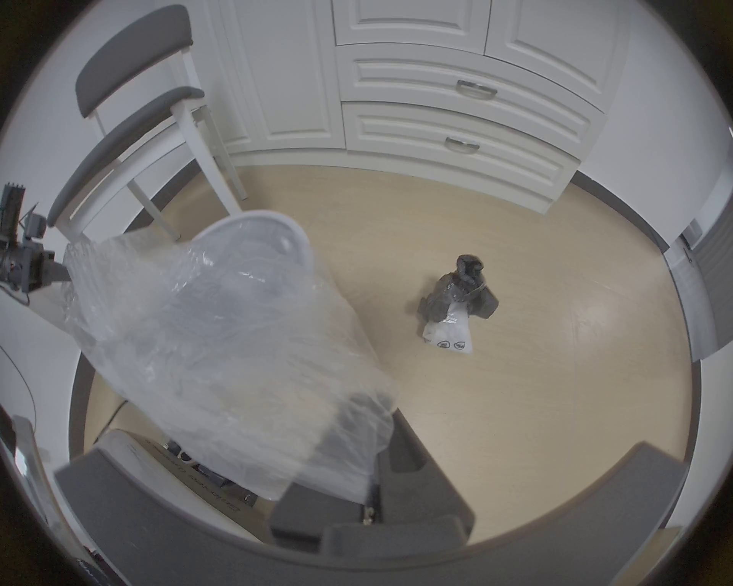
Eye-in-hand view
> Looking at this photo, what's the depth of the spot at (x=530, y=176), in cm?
48.0 centimeters
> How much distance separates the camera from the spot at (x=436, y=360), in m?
0.374 meters
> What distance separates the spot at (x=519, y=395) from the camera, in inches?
12.8 inches
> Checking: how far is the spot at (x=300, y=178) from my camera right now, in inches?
27.5 inches
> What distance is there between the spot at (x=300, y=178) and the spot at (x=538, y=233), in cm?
90.4 centimeters
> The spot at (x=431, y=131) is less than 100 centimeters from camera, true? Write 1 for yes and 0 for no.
1
